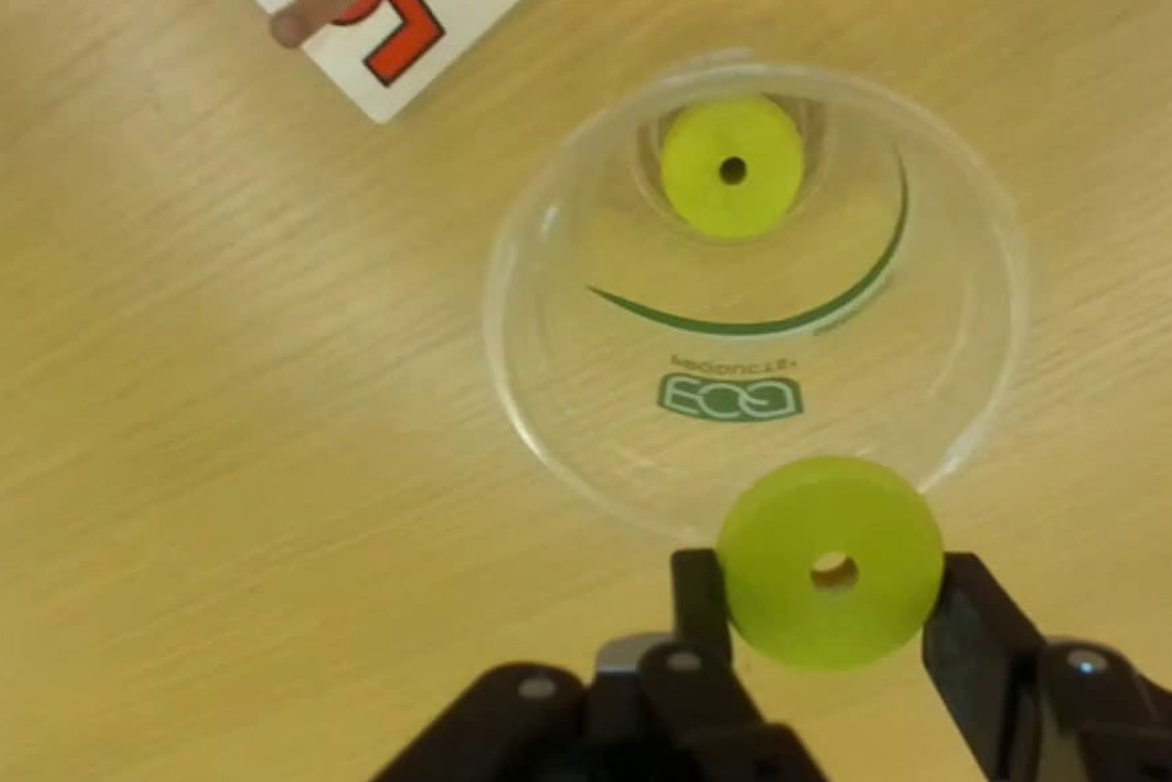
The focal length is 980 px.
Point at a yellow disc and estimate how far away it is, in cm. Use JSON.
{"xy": [732, 158], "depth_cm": 26.0}
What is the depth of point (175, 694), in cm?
41.1
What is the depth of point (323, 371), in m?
0.306
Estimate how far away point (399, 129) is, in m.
0.257
